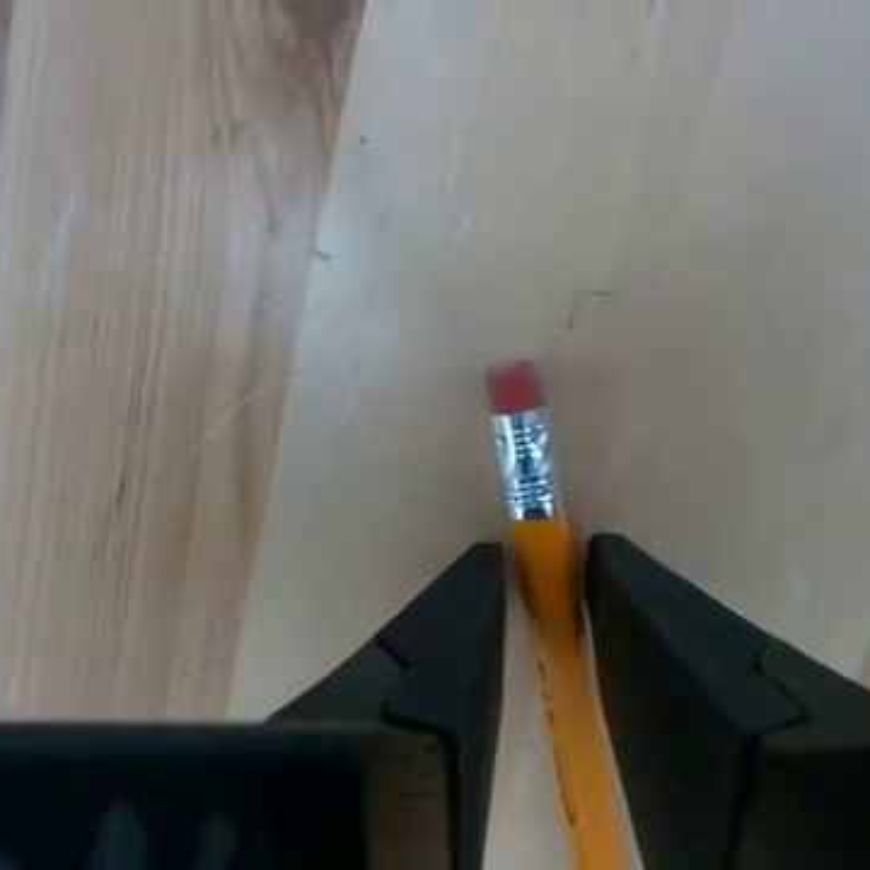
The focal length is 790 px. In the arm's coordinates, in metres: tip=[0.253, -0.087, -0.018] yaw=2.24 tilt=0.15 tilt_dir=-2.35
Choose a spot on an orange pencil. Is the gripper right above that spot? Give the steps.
Orange pencil: pixel (520, 426)
Where the gripper would land: (554, 580)
Error right in the image: about -0.005 m
Error up in the image: about 0.023 m
Image right, in the arm's axes = (cos(yaw), sin(yaw)) = (cos(2.24), sin(2.24)) = (-0.620, 0.784)
Image up, in the arm's axes = (-sin(yaw), cos(yaw)) = (-0.784, -0.620)
Move = error right * image right + error up * image up = -0.005 * (-0.620, 0.784) + 0.023 * (-0.784, -0.620) = (-0.015, -0.018) m
Goal = tip + move = (0.253, -0.087) + (-0.015, -0.018) = (0.238, -0.105) m
Distance to move = sqrt((-0.015)^2 + (-0.018)^2) = 0.023 m
Lined up (within 0.02 m)? 0.023 >= 0.02, so no
